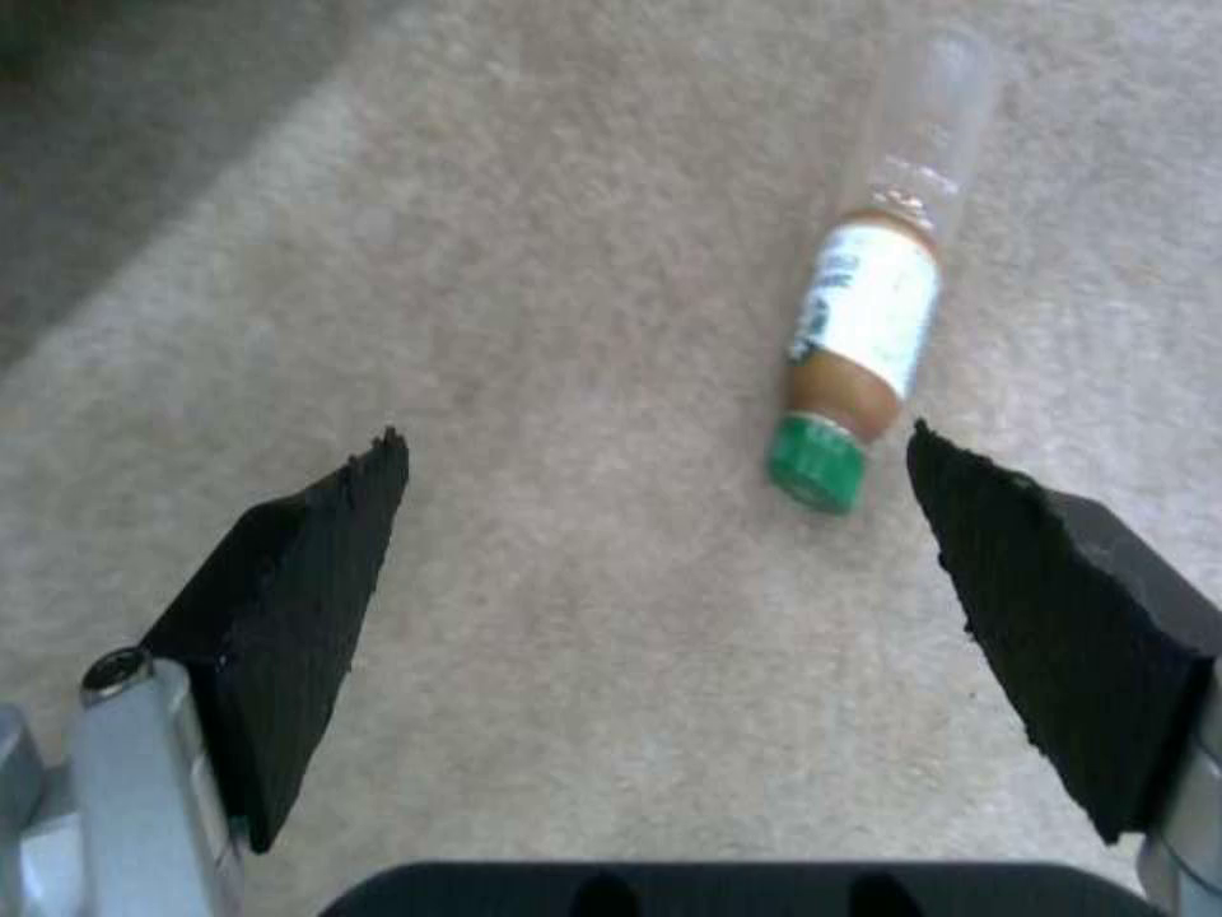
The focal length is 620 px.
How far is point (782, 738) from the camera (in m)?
0.283
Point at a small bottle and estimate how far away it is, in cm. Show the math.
Pixel: (867, 307)
Endpoints: (821, 246), (940, 283)
Span in the image = √((940 - 821)² + (283 - 246)²) = 125 px
Actual span ≈ 5.1 cm
Depth = focal length × actual span / span in the image = 620 × 5.1 / 125 = 25.3 cm
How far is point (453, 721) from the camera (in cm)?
30.2
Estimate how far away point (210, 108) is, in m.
0.368
